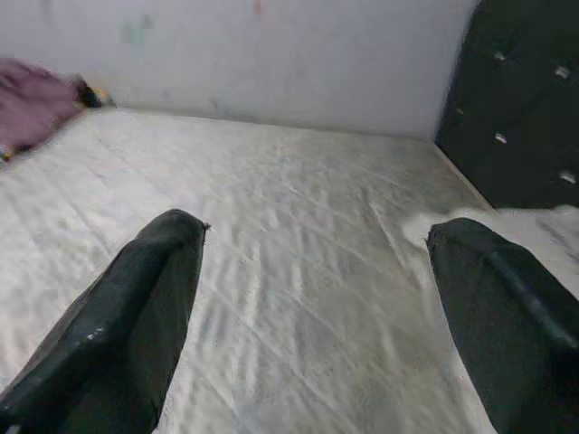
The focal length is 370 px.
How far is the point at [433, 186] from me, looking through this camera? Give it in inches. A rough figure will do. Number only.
43
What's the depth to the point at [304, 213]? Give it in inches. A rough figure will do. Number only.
35
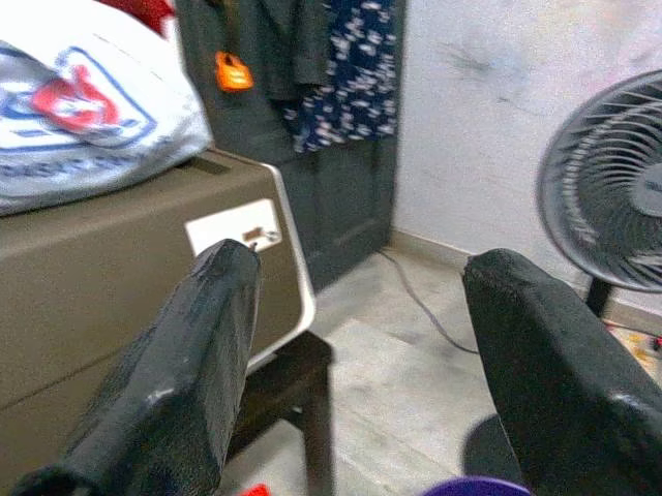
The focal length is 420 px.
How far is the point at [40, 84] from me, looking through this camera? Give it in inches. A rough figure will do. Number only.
15
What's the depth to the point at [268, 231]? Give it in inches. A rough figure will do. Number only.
18
